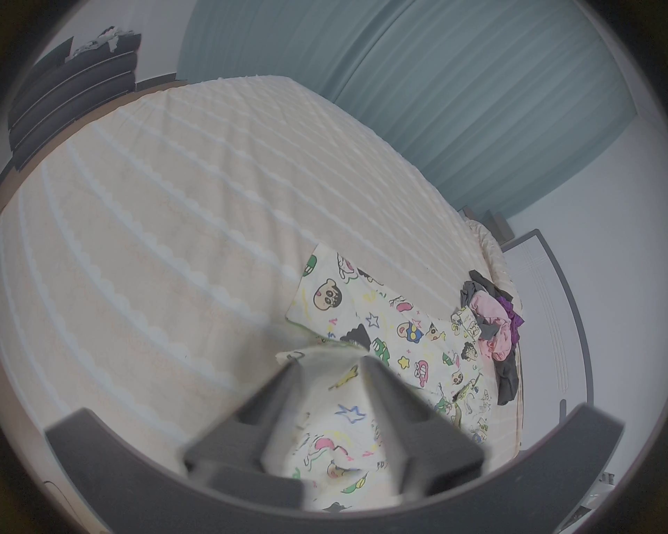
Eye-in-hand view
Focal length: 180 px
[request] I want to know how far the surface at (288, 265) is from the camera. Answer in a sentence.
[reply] It's about 24.5 cm away.
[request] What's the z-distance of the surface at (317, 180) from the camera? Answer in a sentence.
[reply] The depth is 36.5 cm.
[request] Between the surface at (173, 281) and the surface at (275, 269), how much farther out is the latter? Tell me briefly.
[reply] Around 7.3 cm, I think.
